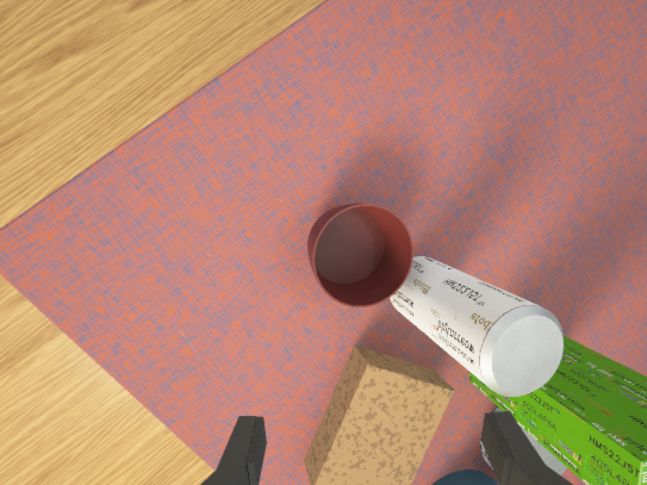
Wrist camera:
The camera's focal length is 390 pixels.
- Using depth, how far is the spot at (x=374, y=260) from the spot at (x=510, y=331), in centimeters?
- 13.3 centimeters.
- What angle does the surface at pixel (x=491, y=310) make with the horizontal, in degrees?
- 90°.
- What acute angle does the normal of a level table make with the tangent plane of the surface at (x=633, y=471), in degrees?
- 1°.
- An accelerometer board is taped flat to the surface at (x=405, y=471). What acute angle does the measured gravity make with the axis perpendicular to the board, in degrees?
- 0°.
